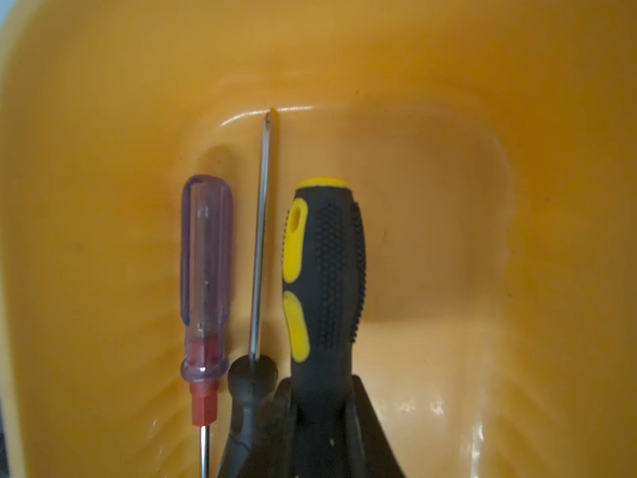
Depth check: which is nearer the camera, the spot at x=20, y=376 or the spot at x=344, y=165?
Answer: The spot at x=20, y=376.
In three-dimensional space, how far apart are the spot at x=363, y=252 and the spot at x=78, y=153? No need to be exact. Spell it out.
Answer: Four inches.
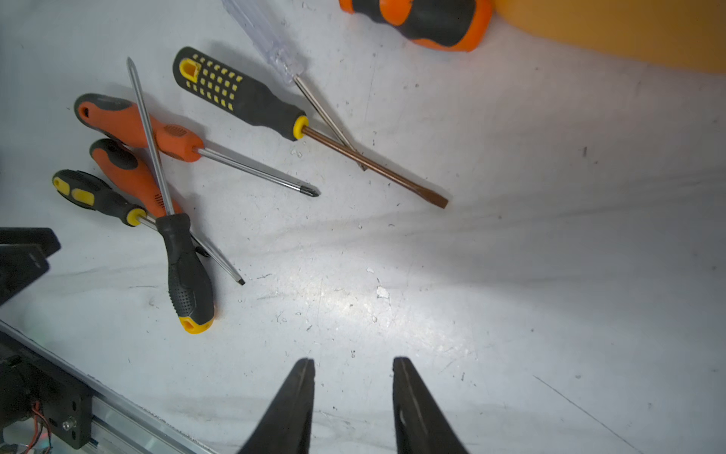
Depth check: which is nearer the camera, the spot at x=138, y=64 or the spot at x=264, y=93?
Answer: The spot at x=264, y=93.
In three-dimensional space, how far apart are the spot at x=202, y=369 and the spot at x=523, y=420? No need to be exact. Spell it out.
Answer: Ten inches.
